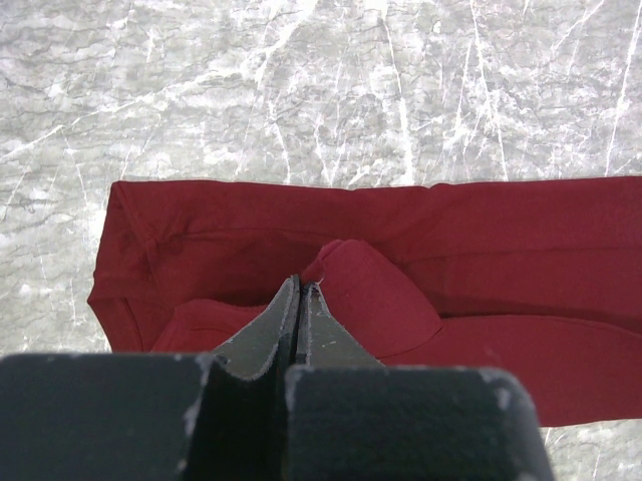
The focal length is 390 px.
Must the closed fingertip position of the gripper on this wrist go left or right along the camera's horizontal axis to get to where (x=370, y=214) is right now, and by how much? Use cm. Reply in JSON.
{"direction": "right", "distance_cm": 5.4}

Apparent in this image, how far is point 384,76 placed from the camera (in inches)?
15.11

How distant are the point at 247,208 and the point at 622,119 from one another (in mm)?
443

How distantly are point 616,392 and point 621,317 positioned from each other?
8.4 cm

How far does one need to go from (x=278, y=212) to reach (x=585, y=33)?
406 mm

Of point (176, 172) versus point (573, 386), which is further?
point (573, 386)

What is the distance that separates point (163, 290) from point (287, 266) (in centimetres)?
10.8

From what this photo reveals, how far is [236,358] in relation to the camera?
7.6 centimetres

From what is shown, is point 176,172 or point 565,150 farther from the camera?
point 565,150

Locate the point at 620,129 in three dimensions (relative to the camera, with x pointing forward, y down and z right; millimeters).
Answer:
(450, -131, 349)

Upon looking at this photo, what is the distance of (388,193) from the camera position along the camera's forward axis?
374mm

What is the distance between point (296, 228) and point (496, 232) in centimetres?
20.9

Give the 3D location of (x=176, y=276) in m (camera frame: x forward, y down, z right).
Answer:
(0.332, 0.028, -0.121)

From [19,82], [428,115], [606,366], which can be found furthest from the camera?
[606,366]

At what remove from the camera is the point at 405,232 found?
37.7cm

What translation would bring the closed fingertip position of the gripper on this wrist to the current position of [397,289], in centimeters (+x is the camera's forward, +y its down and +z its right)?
(13.7, 1.6, 6.3)

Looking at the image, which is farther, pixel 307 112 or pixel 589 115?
pixel 589 115

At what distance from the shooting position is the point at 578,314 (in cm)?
43.4

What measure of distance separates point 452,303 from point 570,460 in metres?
0.236

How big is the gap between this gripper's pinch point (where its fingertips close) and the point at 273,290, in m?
0.211

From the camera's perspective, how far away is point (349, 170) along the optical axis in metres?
0.376

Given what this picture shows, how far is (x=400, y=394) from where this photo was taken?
0.032m

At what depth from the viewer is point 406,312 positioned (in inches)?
11.59

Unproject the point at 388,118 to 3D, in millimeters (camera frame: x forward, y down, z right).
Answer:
(385, -122, 68)

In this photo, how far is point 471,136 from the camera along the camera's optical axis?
0.406 m

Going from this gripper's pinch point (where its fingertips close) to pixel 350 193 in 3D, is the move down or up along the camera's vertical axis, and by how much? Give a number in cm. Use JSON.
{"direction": "up", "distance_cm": 6.3}

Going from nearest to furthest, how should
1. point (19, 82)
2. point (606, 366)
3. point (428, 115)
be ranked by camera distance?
point (19, 82), point (428, 115), point (606, 366)
